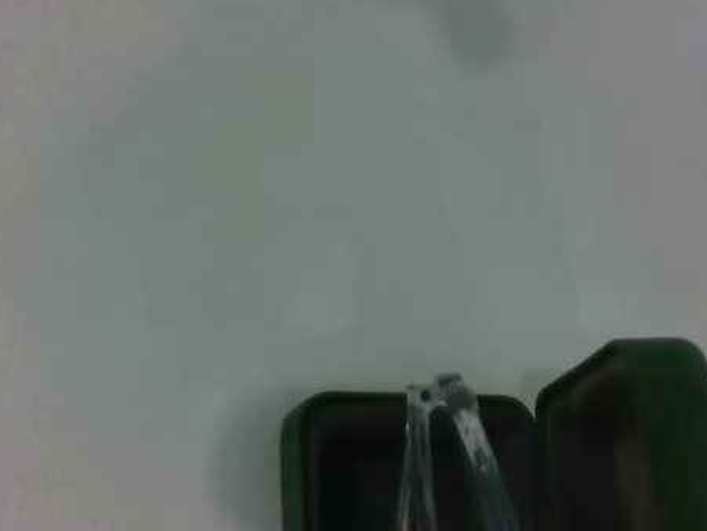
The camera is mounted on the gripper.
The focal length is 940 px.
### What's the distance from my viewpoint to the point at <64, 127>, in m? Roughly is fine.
It's 0.23 metres away.

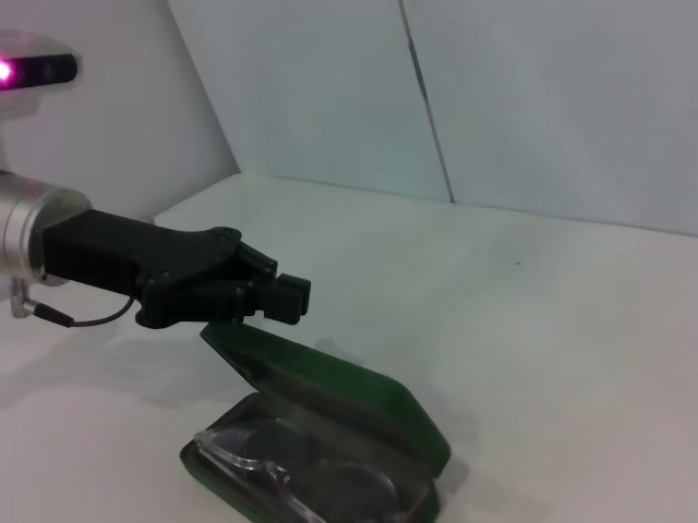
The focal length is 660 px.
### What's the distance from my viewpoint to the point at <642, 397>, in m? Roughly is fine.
It's 0.35 metres away.

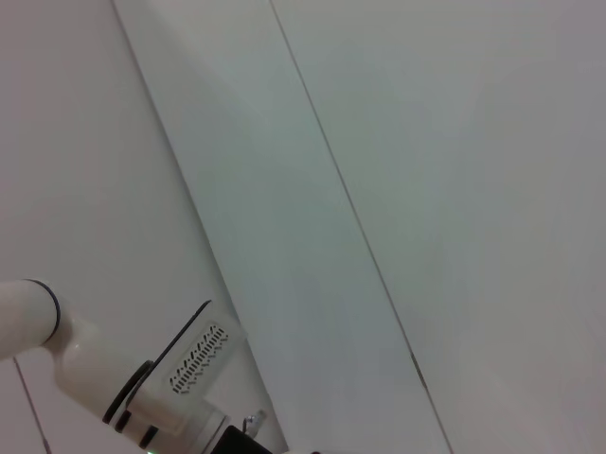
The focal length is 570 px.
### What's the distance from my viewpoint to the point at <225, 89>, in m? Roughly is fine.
It's 0.91 metres away.

